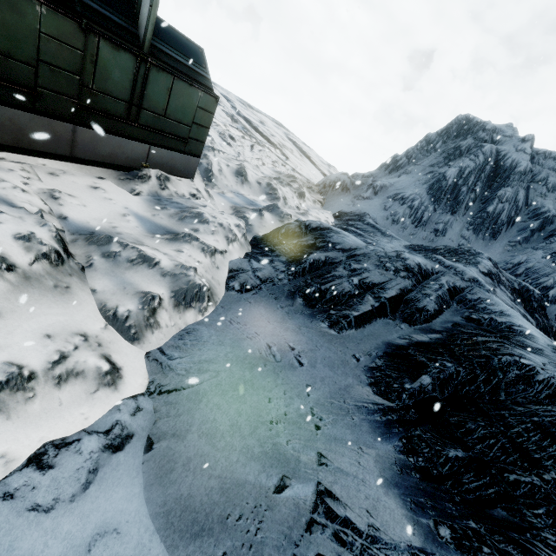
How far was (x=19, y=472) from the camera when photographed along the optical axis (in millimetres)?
2646

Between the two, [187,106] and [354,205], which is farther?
[354,205]

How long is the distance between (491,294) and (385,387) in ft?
18.7

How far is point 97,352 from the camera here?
3650mm

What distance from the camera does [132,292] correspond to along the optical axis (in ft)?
14.9

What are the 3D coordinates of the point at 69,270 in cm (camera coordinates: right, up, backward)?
(-316, 11, -420)

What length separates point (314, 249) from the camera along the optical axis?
8320 mm

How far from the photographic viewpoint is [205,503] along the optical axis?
299 centimetres

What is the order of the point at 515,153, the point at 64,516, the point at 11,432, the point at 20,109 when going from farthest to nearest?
the point at 515,153 > the point at 20,109 > the point at 11,432 > the point at 64,516

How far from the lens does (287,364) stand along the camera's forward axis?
15.9 feet

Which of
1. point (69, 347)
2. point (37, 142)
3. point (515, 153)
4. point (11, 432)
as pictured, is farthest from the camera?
point (515, 153)

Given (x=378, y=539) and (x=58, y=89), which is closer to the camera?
(x=378, y=539)

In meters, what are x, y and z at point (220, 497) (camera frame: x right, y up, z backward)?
(-0.63, -2.40, -3.05)

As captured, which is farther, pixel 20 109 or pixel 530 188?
pixel 530 188

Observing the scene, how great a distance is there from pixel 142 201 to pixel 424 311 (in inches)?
298

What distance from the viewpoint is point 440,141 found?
882 inches

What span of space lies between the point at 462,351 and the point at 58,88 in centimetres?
933

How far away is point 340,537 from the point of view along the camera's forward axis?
9.36 ft

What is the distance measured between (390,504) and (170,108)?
9.15 metres

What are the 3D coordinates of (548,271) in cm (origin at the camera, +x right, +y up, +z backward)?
(1483, 36, -1523)

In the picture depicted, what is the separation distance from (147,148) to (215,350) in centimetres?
598

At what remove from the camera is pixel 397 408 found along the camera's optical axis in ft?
14.5

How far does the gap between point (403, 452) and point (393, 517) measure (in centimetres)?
94
